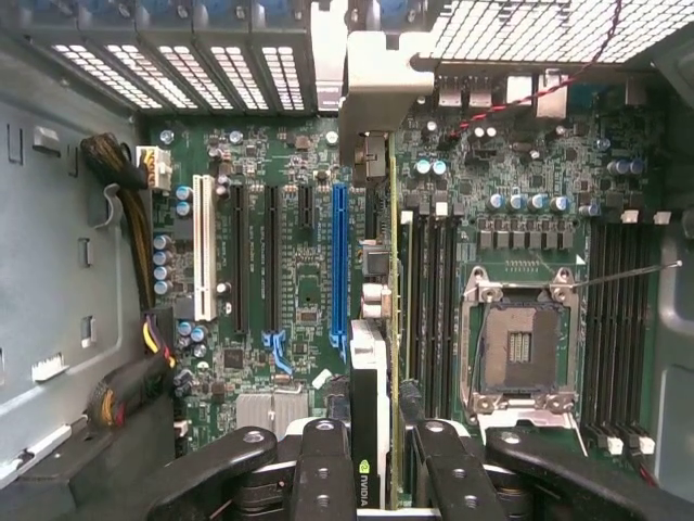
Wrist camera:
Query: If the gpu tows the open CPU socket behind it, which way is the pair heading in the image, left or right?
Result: Left.
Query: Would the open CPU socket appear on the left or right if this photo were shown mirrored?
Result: Left.
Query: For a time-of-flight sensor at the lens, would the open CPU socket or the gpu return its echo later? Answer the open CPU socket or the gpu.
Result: The open CPU socket.
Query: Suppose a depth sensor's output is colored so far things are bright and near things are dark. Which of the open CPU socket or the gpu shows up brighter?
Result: The open CPU socket.
